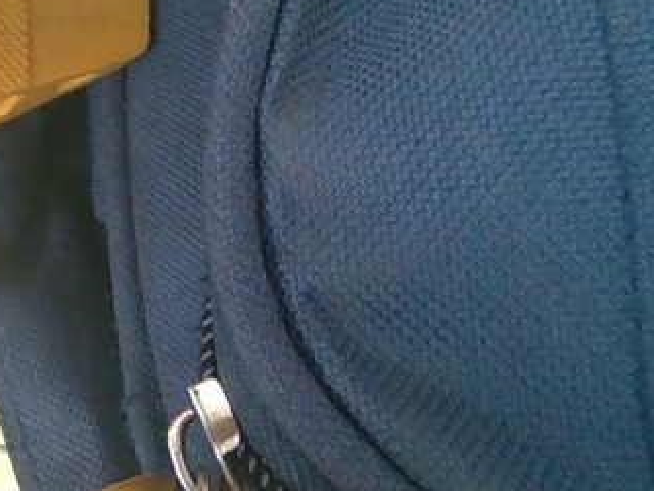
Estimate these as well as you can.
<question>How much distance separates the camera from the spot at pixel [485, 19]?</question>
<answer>about 74 millimetres</answer>
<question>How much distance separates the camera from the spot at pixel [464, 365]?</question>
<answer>about 72 millimetres</answer>
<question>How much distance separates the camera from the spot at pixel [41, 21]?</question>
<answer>about 108 millimetres</answer>
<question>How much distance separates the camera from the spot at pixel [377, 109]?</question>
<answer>about 74 millimetres</answer>
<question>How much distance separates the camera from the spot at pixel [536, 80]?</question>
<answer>about 72 millimetres</answer>
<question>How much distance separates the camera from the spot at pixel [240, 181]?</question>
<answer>about 75 millimetres</answer>
